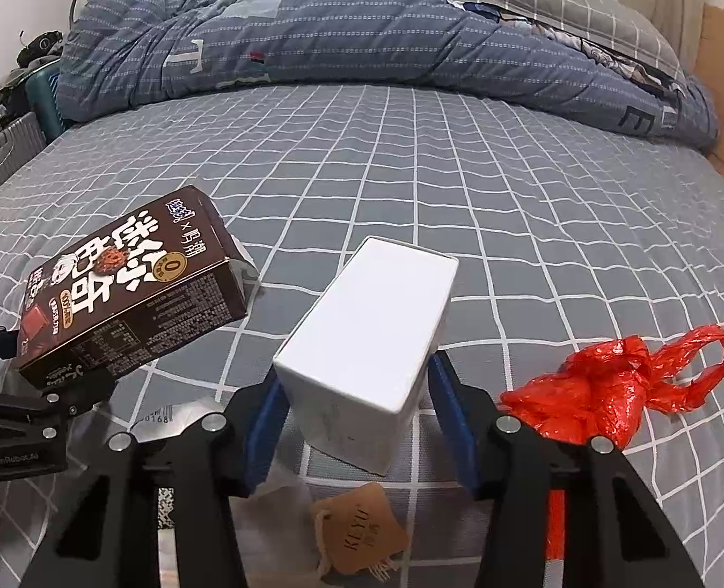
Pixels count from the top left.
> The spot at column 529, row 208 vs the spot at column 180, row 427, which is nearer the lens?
The spot at column 180, row 427
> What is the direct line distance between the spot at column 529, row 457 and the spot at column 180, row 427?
0.122 m
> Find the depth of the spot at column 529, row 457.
0.063 m
